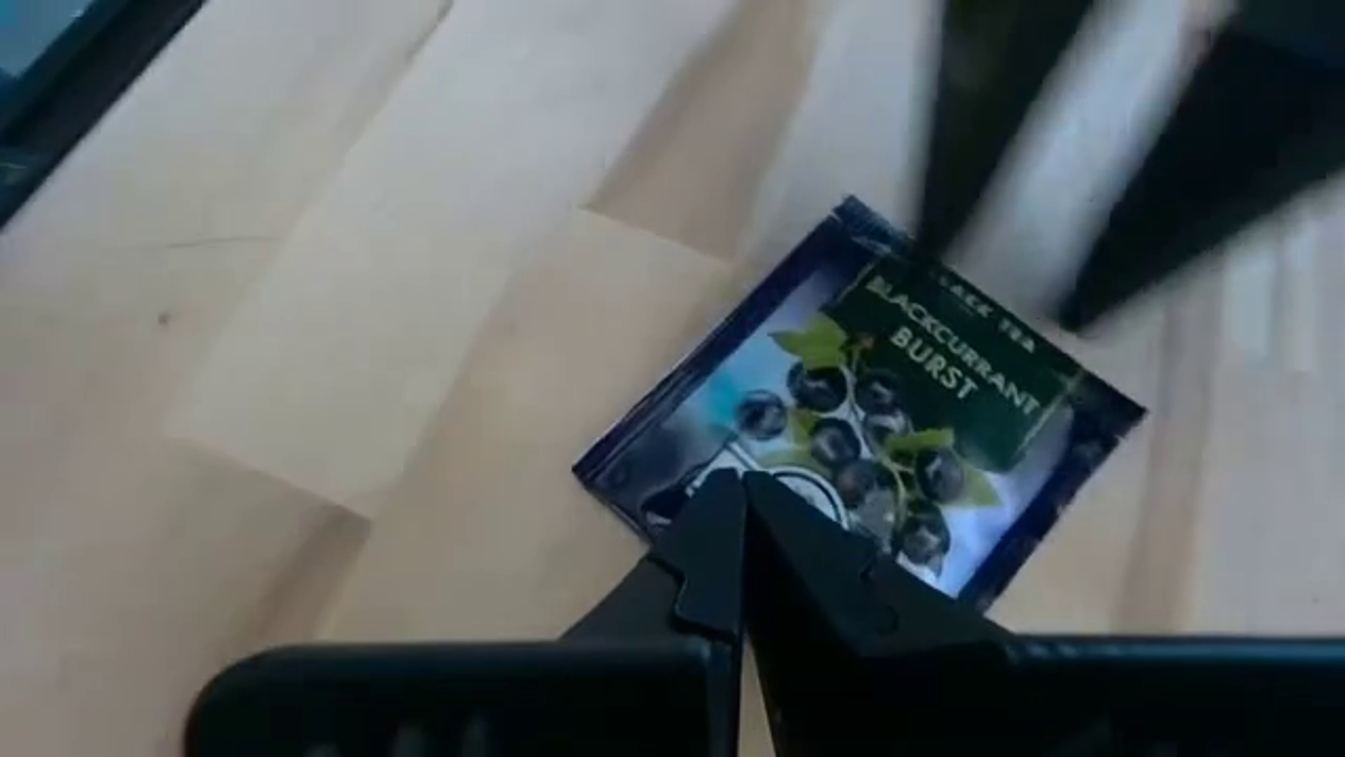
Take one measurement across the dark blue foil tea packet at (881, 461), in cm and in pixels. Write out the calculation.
Real size ≈ 6.1 cm
Edge pixels: (717, 329), (1016, 571)
Size in the image = √((1016 − 717)² + (571 − 329)²) = 385 px
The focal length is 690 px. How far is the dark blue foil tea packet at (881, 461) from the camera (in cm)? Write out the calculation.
Depth = focal length × real size ÷ size in the image = 690 × 6.1 ÷ 385 = 10.9 cm
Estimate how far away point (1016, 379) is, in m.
0.12
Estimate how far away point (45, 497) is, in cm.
10.3
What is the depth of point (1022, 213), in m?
0.13
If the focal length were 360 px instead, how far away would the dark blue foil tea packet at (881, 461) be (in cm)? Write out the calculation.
Depth = focal length × real size ÷ size in the image = 360 × 6.1 ÷ 385 = 5.7 cm
